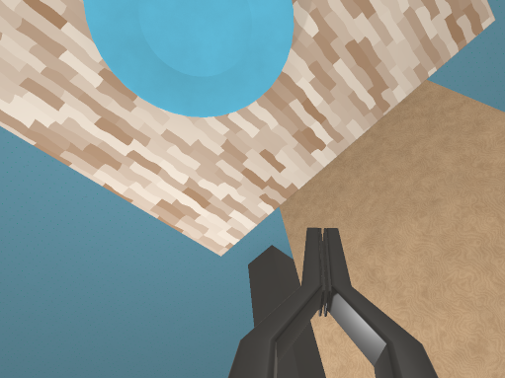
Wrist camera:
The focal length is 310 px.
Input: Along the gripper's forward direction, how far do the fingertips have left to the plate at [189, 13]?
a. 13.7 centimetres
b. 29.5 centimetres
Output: b.
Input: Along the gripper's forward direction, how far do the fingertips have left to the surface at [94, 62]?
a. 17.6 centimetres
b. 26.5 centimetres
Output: b.
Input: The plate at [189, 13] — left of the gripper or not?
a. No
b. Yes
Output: b.
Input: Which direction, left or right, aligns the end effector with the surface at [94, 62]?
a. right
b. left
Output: b.
